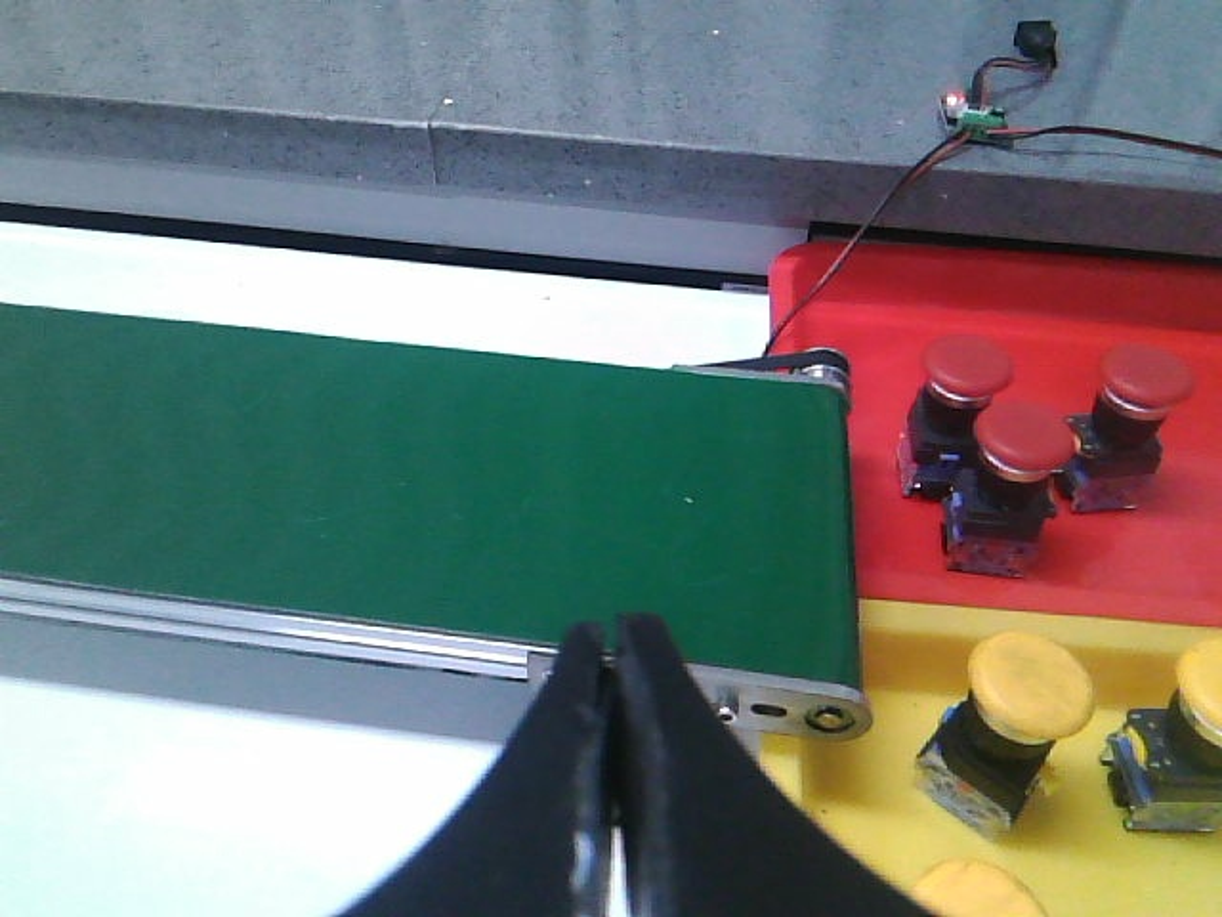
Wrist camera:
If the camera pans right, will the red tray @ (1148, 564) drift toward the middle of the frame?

yes

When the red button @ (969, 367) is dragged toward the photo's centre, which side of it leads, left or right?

left

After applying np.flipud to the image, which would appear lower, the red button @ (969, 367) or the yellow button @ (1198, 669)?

the red button

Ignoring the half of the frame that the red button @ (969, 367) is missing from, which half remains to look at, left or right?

right

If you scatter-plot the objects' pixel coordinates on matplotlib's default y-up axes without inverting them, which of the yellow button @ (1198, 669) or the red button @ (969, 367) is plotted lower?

the red button

